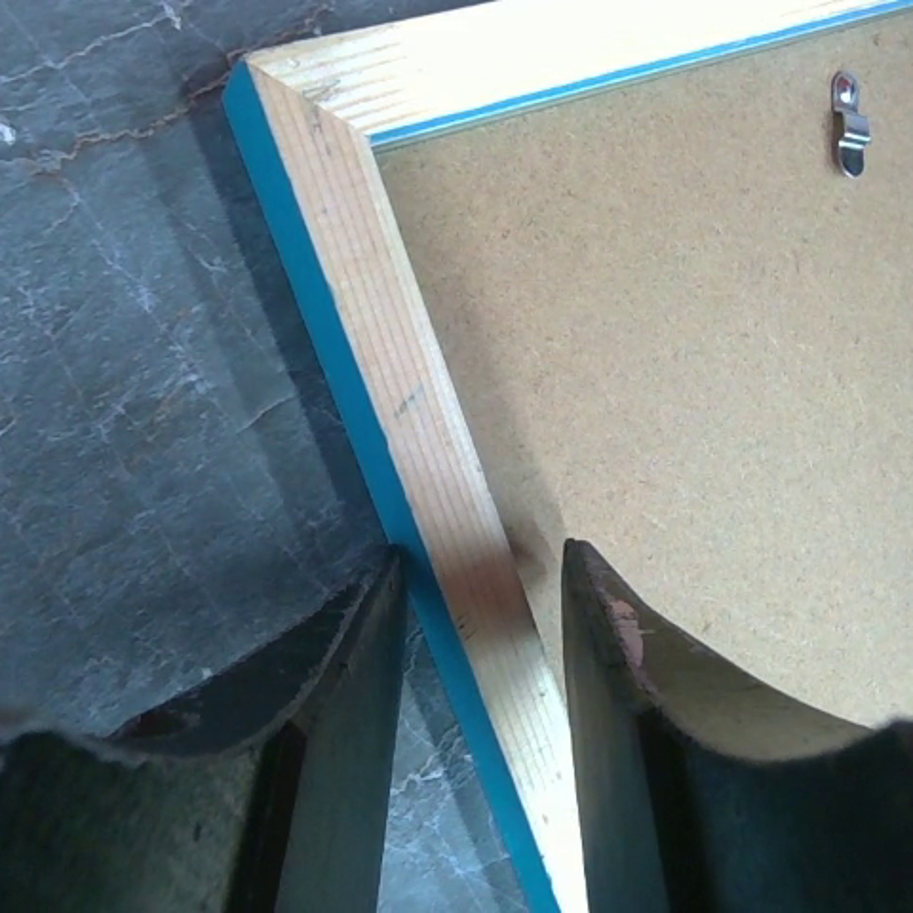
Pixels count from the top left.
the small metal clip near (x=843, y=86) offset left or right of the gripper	Right 8.0 cm.
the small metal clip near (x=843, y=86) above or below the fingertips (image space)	Above.
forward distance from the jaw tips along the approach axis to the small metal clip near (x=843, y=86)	9.7 cm.
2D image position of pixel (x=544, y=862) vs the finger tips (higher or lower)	Lower.
